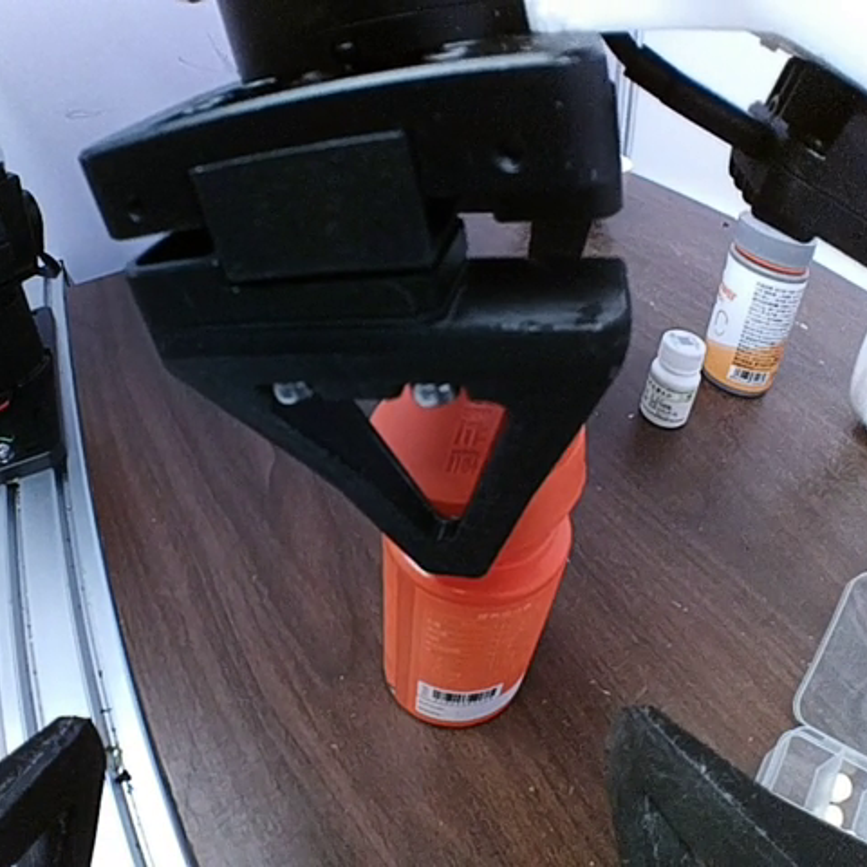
> If this photo were flipped upside down, would the orange bottle at pixel 463,636 appear below the cap at pixel 683,351?
no
> Once the picture is rotated 180 degrees, which would have the smaller top-origin y pixel value, the cap at pixel 683,351 or the orange bottle at pixel 463,636?
the orange bottle
> After a quarter turn counterclockwise, is the cap at pixel 683,351 below or above the orange bottle at pixel 463,636?
above
> Relative to the orange bottle at pixel 463,636, does the cap at pixel 683,351 belong to the background or the foreground of the shot?
the background
> Which side of the image has the cap at pixel 683,351 in it, right or left?
right
